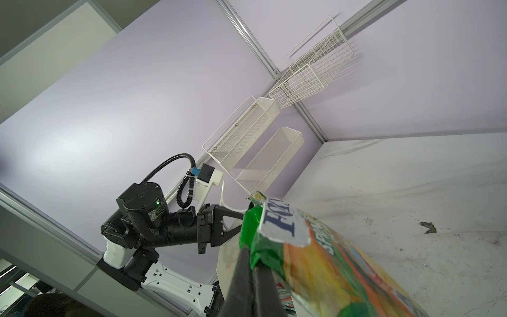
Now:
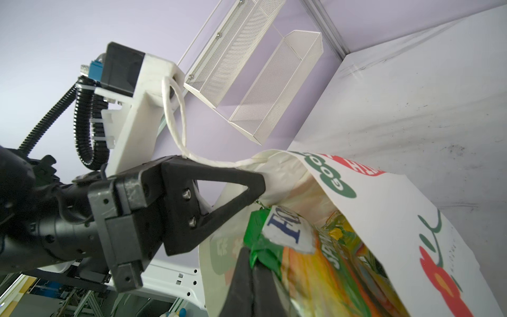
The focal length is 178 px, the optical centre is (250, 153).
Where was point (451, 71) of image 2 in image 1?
[374, 171]
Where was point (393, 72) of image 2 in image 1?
[348, 163]
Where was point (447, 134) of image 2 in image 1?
[366, 211]
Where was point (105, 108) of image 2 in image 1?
[195, 184]
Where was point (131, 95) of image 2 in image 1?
[207, 182]
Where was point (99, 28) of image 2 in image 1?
[166, 116]
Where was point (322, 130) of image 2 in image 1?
[302, 195]
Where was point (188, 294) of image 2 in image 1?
[194, 300]
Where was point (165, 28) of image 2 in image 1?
[204, 118]
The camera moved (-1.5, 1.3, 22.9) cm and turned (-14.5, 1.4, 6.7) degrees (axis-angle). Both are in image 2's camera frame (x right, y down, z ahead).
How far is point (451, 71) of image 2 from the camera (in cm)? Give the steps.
In image 1: (374, 171)
Lens distortion: small, but non-square pixels can throw off triangulation
Depth by eye ≈ 35.7 cm
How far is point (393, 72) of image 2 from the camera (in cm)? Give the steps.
In image 1: (348, 163)
Lens distortion: small, but non-square pixels can throw off triangulation
Depth by eye ≈ 46.6 cm
